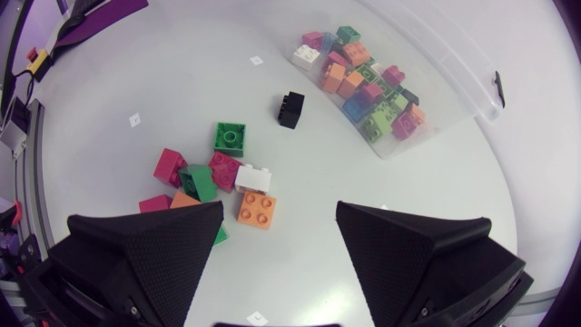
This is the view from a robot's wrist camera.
**Can you see whether the orange brick @ (257, 208) or the green brick @ (229, 137) is farther from the camera?**
green brick

**From this photo, how wide is the orange brick @ (257, 208) (cm)? Leave out the unit.**
3.0

**Estimate the real-world distance between the magenta brick @ (170, 163) and the green brick @ (229, 137). In cm, please. Leave out the unit.**
7.1

**What's the distance from my viewpoint to the magenta brick @ (170, 163) (cm)? Leave out the unit.**
18.2

